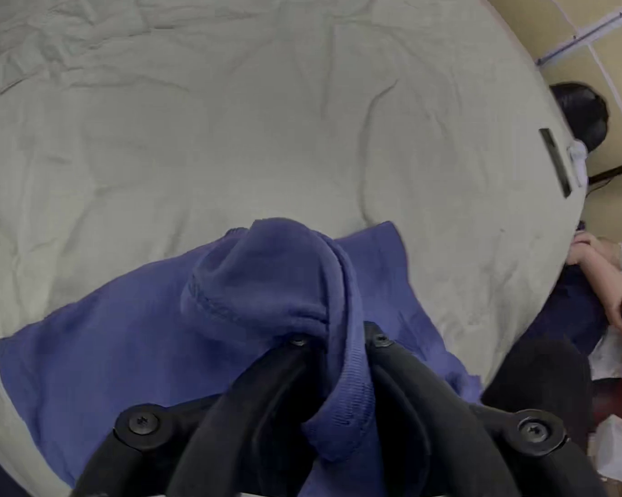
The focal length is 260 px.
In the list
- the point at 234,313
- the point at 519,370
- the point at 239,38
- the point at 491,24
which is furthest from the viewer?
the point at 491,24

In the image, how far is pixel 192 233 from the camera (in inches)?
5.30

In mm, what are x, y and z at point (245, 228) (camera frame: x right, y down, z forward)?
(-36, -11, 142)

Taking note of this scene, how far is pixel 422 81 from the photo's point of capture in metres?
0.216

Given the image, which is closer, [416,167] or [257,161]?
[257,161]

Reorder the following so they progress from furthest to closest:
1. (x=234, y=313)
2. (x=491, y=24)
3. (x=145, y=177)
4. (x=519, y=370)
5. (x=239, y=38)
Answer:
(x=491, y=24), (x=519, y=370), (x=239, y=38), (x=145, y=177), (x=234, y=313)

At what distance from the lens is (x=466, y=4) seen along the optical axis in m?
0.354

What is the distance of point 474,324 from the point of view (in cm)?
19.6

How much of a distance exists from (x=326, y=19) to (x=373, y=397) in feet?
0.963

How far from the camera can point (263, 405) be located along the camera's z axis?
66 mm

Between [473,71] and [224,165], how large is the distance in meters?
0.381

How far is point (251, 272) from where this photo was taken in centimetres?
10.4

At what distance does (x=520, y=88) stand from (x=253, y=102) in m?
0.563

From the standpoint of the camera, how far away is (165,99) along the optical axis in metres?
0.133

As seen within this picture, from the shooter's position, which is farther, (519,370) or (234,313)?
(519,370)

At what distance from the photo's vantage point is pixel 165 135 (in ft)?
0.435

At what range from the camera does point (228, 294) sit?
4.00 inches

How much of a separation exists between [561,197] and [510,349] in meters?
0.366

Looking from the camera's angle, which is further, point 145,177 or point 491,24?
point 491,24

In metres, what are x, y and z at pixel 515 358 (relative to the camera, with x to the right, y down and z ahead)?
(0.206, 0.126, 0.199)

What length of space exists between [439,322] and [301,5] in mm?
318

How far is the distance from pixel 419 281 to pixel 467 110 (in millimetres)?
225

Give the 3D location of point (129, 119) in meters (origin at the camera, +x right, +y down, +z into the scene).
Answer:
(-0.118, -0.074, 0.124)
